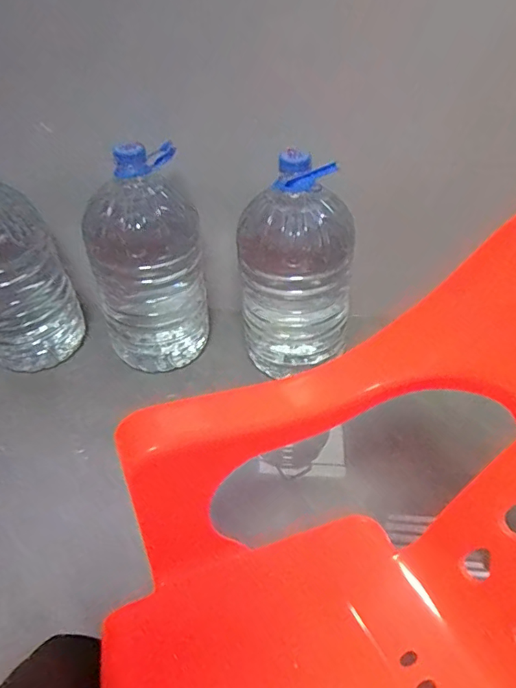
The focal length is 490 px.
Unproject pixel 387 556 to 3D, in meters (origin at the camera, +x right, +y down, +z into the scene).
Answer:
(0.137, 0.225, 0.516)

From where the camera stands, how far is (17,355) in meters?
1.129

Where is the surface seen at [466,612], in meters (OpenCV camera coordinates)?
(0.199, 0.255, 0.463)

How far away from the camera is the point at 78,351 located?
120.1cm

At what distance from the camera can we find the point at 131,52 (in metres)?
0.630

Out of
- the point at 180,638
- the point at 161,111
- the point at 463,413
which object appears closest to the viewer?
the point at 180,638

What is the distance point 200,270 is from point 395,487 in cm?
60.1

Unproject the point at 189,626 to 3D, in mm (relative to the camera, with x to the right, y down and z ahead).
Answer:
(-68, 280, 482)

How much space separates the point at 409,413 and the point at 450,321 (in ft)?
1.939

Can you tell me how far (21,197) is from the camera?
1.044 m

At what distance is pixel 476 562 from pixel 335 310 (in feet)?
1.985

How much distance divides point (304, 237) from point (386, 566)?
0.577 metres

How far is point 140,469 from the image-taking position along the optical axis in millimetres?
381

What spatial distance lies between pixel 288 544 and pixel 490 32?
2.997ft

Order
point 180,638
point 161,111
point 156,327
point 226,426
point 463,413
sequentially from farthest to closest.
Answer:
1. point 156,327
2. point 463,413
3. point 161,111
4. point 180,638
5. point 226,426

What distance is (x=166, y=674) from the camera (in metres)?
0.464

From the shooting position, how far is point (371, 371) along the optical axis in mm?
439

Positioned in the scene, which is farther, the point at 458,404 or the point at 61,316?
the point at 61,316

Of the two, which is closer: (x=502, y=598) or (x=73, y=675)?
(x=502, y=598)

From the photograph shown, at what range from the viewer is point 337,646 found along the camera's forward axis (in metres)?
0.485

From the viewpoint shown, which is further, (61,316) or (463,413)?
(61,316)

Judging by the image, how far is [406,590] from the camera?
49.7cm

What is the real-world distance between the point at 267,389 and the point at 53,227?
0.769 meters
